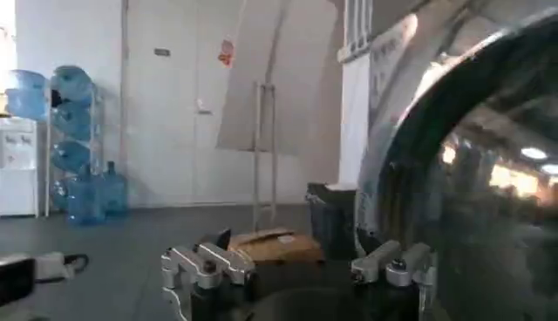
**Please report the distance between the lens and pixel column 180, row 55.
[A] 300 cm
[B] 608 cm
[C] 73 cm
[D] 148 cm**
A

**Please report the distance between the lens and pixel column 107, row 38.
[A] 618 cm
[B] 415 cm
[C] 918 cm
[D] 279 cm**
D

**Please report the distance between the lens and pixel column 132, row 71.
[A] 531 cm
[B] 288 cm
[C] 156 cm**
B

